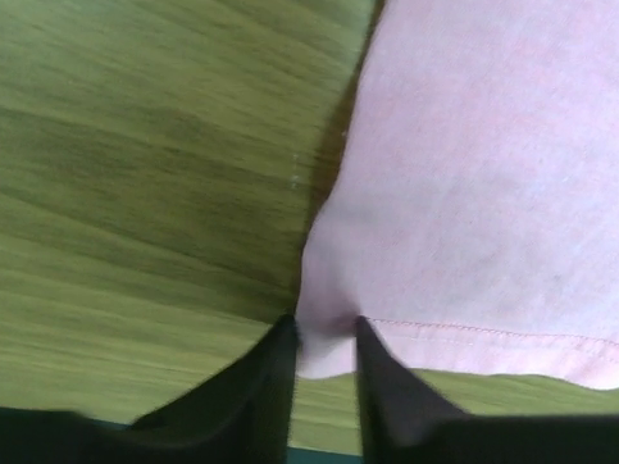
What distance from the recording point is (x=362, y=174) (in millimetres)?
117

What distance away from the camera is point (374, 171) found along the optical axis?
0.116m

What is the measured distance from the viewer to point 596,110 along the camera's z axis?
10.9cm

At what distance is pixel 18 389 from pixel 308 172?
0.140m

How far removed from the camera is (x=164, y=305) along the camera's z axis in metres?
0.144

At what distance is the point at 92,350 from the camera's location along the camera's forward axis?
0.511 ft

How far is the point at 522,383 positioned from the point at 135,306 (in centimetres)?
14.9

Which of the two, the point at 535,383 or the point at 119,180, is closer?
the point at 119,180

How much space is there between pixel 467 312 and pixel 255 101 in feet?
0.311

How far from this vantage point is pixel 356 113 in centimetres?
10.6

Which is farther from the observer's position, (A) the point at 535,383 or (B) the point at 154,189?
(A) the point at 535,383

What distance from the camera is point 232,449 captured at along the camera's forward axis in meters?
0.065

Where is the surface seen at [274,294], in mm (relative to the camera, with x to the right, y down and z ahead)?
(-10, 18, 144)

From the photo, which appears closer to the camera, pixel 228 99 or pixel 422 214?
pixel 228 99

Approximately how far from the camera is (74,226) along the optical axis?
12.2 cm

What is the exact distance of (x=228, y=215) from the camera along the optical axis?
123mm

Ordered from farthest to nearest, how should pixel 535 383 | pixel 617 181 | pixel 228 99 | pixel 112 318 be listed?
pixel 535 383, pixel 112 318, pixel 617 181, pixel 228 99

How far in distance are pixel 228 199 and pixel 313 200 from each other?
2.0cm

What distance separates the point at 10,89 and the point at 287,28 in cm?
5.3

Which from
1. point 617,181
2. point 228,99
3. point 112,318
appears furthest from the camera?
point 112,318

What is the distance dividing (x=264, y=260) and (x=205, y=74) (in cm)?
5.2

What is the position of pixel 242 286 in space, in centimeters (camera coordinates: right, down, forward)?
(-1.8, 1.5, 14.0)

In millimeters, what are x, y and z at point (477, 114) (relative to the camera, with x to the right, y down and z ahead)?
(36, -25, 108)
